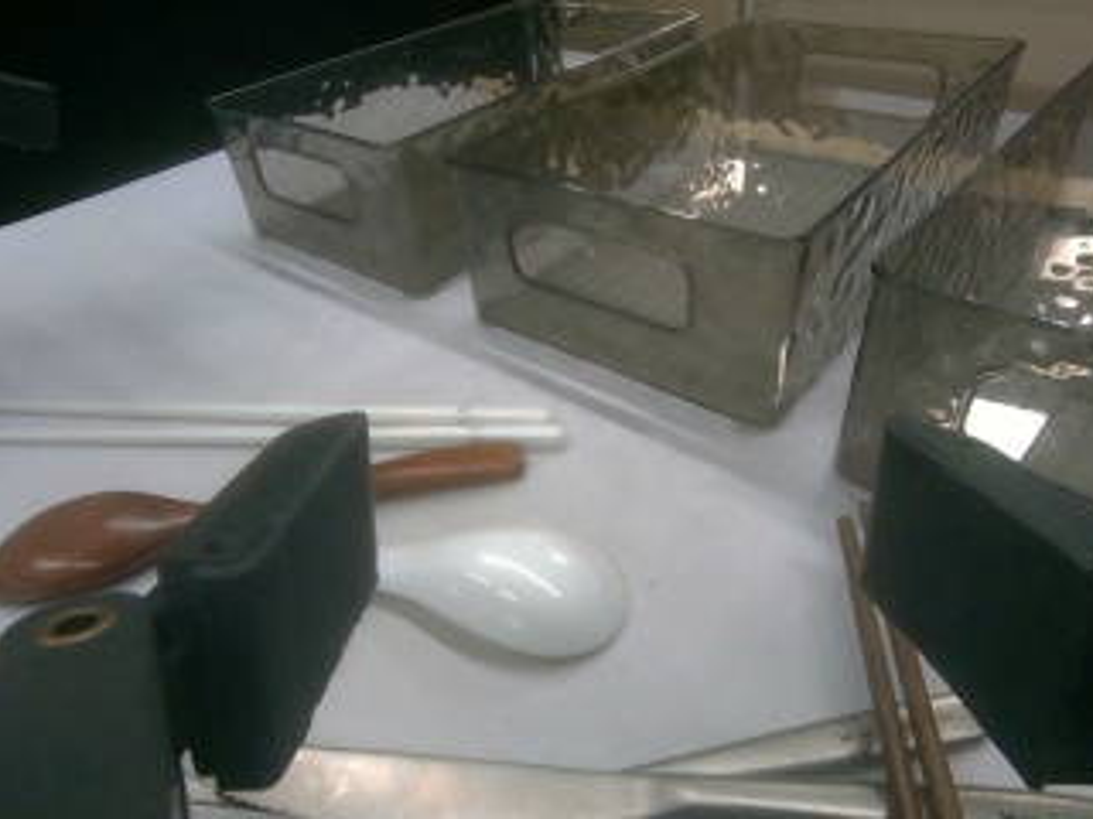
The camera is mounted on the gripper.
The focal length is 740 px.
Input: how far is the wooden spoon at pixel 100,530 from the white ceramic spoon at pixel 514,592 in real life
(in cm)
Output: It comes to 13.8 cm.
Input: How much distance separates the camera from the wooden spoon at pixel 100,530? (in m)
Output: Depth: 0.239 m.
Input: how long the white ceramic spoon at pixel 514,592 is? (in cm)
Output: 7.0 cm.
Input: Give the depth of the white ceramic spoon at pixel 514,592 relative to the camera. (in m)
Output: Close to 0.219 m.
